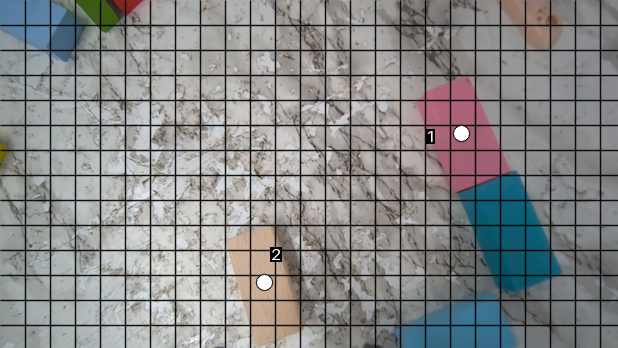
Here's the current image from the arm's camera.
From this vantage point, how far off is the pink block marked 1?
~16.1 cm.
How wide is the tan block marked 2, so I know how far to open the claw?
~3.0 cm.
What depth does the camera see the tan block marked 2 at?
~15.3 cm.
